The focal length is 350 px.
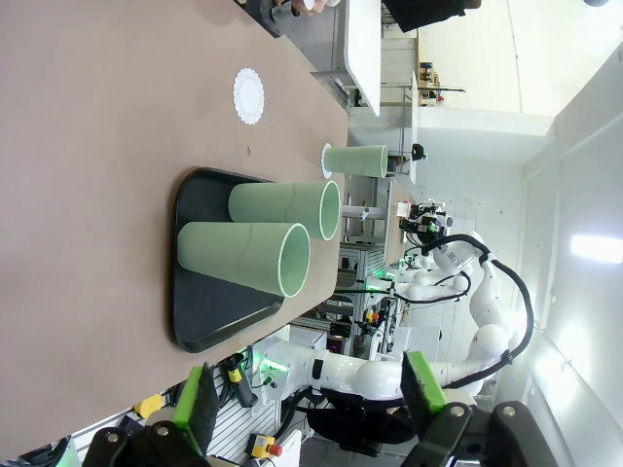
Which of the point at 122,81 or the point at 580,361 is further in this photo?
the point at 580,361

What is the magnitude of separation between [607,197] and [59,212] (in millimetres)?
3207

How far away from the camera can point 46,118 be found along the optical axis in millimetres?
245

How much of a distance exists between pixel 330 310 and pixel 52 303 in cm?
267.8

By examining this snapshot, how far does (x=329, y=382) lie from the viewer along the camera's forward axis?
0.932 metres

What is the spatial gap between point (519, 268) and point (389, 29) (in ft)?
12.385

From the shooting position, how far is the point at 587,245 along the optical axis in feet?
7.996

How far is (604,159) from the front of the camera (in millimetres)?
2116

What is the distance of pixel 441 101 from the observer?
3.908 m

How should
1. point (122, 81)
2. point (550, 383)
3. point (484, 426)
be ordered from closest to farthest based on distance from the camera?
point (484, 426) < point (122, 81) < point (550, 383)

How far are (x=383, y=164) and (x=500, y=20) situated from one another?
4383 millimetres

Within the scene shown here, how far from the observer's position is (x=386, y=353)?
110.75 inches

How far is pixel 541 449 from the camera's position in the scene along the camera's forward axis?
0.065 metres

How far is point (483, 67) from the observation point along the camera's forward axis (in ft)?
11.961

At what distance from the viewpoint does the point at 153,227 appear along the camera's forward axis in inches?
15.74

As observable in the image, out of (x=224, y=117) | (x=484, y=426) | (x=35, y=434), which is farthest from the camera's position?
(x=224, y=117)

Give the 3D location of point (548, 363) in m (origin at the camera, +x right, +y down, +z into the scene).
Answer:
(2.490, 1.320, 2.931)

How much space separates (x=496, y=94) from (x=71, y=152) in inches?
175.03

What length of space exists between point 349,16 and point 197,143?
961mm

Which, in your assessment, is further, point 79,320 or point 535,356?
point 535,356

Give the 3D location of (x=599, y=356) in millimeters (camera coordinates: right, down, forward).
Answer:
(2253, 933, 1967)

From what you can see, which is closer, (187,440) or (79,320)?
(187,440)

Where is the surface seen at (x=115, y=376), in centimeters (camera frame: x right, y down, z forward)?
(-22.8, 16.3, 34.8)
